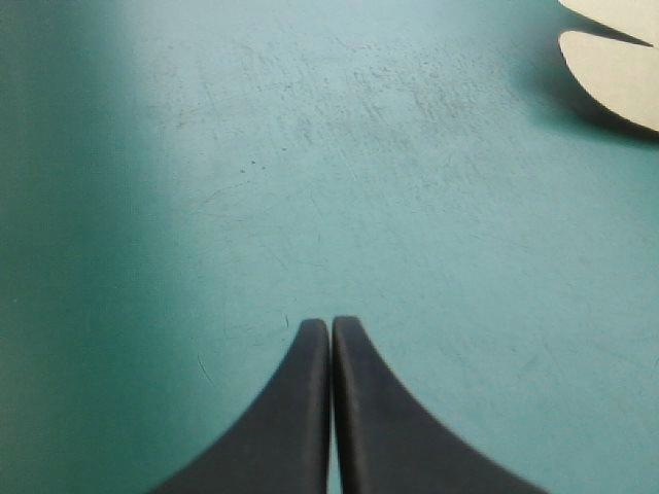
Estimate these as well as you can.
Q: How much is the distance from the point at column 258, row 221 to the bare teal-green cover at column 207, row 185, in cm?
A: ~5.3 cm
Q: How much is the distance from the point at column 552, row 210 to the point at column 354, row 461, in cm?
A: ~37.5 cm
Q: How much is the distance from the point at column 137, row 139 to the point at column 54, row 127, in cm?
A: ~6.7 cm
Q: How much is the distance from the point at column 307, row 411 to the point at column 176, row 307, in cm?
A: ~24.6 cm
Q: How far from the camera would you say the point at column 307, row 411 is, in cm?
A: The point at column 307, row 411 sits about 7.8 cm away.
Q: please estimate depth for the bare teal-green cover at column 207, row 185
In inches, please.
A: 15.0 in, roughly.
